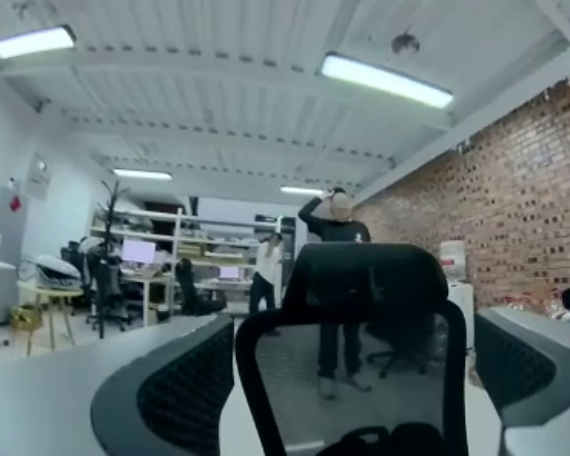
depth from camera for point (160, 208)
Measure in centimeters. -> 632.2 cm.
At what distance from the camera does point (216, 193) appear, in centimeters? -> 523.7 cm.
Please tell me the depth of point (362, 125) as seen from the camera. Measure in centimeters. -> 289.4 cm.
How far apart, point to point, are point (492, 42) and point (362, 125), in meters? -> 1.942 m.
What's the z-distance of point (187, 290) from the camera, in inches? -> 149.4 in.
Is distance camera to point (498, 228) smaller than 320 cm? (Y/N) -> Y.
